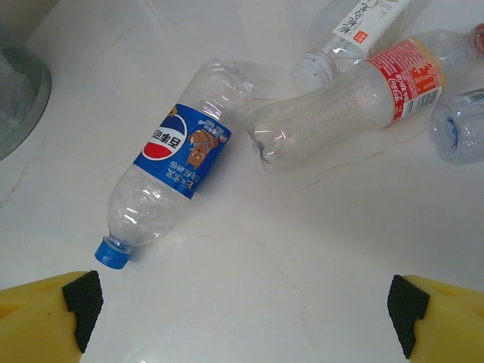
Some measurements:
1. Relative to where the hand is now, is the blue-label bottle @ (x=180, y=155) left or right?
Left
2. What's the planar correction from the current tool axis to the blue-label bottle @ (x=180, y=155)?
Left 2.3 inches, then down 1.1 inches
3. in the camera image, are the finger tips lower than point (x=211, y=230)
Yes
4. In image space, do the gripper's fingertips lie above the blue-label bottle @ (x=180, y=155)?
No
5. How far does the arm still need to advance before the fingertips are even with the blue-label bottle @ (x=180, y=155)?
7.3 inches
